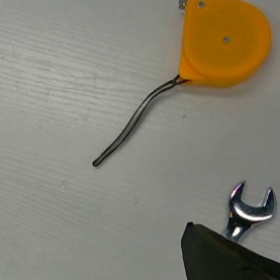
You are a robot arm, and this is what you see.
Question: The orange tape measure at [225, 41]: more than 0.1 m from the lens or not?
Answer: Yep

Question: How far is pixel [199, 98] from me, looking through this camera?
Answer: 0.292 m from the camera.

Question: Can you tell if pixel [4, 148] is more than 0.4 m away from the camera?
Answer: Nope

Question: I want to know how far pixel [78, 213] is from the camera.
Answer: 0.280 m or so.

